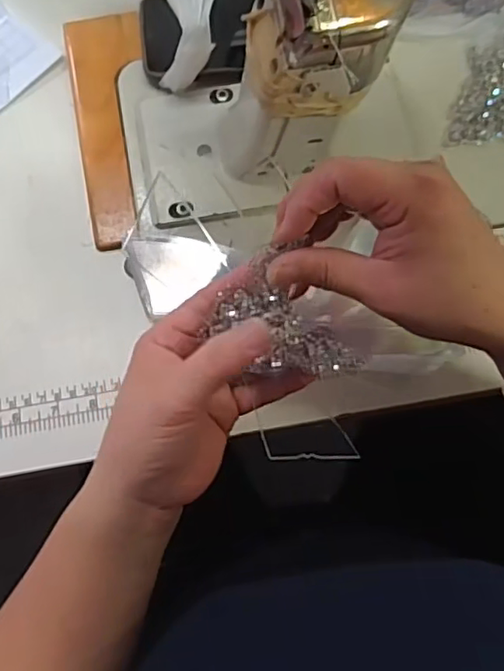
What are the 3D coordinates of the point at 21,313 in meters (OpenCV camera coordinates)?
(-0.165, -0.018, 0.427)

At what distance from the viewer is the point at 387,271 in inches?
10.81

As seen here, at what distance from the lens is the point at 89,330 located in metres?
0.427

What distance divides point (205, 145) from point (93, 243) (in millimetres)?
111

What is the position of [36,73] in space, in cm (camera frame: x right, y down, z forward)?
(-17.9, -21.9, 47.1)

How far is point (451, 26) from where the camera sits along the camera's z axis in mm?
471

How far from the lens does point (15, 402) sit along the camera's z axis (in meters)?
0.412

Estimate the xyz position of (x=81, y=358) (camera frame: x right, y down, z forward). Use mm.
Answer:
(-120, 13, 422)

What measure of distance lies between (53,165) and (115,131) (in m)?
0.054

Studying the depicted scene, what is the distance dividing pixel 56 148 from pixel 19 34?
12.4cm

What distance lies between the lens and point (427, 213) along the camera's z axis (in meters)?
0.259

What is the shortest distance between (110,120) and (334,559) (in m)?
0.449

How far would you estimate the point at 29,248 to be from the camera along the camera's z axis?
43.7 cm

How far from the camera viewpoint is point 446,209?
0.260 meters

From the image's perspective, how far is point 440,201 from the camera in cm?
25.9

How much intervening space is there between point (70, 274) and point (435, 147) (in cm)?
29.0

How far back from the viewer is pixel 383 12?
0.283 m

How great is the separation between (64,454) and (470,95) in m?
0.393
